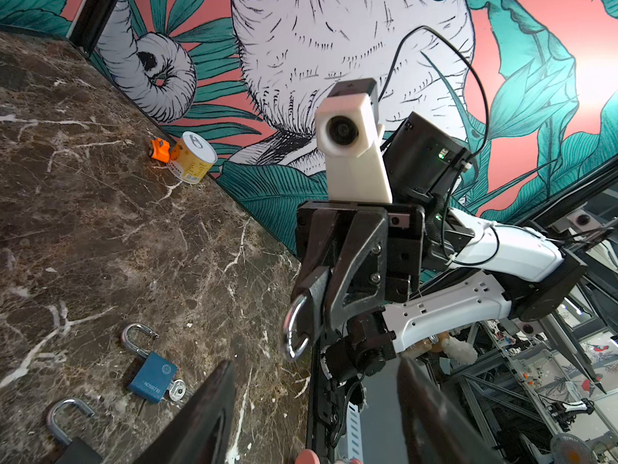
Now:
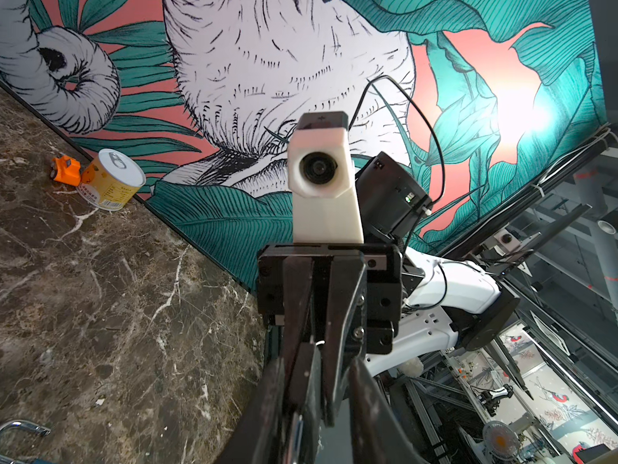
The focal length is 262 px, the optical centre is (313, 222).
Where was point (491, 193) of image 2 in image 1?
[566, 169]
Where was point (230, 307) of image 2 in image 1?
[285, 273]
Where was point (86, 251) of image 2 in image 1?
[175, 213]
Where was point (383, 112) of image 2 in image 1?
[437, 85]
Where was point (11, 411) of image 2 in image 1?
[135, 318]
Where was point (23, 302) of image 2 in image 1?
[137, 245]
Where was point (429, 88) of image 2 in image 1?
[491, 54]
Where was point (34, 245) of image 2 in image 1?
[141, 205]
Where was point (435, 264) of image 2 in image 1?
[486, 226]
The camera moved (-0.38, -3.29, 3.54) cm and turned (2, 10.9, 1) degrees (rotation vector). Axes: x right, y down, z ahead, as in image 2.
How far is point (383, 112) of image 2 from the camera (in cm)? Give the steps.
In image 1: (437, 85)
Lens distortion: small, but non-square pixels can throw off triangulation
Depth by eye: about 58.1 cm
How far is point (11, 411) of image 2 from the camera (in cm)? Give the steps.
In image 1: (135, 318)
Lens distortion: small, but non-square pixels can throw off triangulation
Depth by eye: about 22.4 cm
